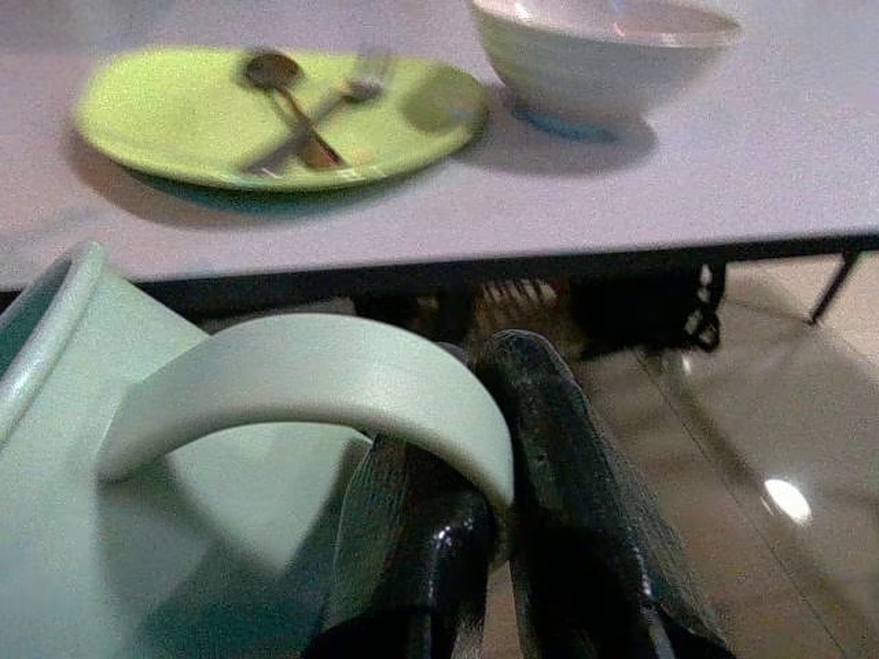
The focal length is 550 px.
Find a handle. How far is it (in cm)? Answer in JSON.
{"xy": [317, 391], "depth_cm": 5.9}
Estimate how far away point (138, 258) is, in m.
0.217
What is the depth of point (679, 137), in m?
0.336
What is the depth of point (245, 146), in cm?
28.6
